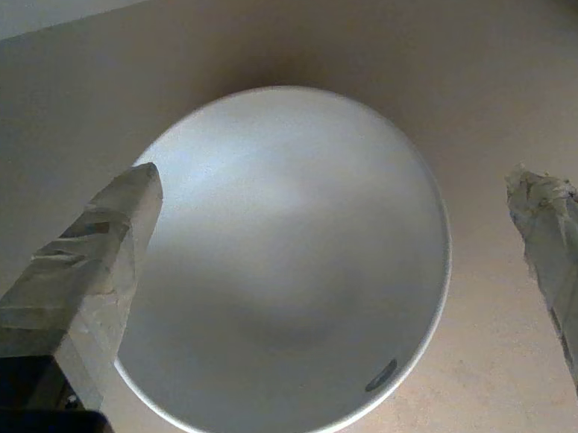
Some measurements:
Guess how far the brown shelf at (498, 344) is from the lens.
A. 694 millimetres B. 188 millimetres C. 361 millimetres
B. 188 millimetres
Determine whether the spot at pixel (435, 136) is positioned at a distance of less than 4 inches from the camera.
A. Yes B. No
B. No
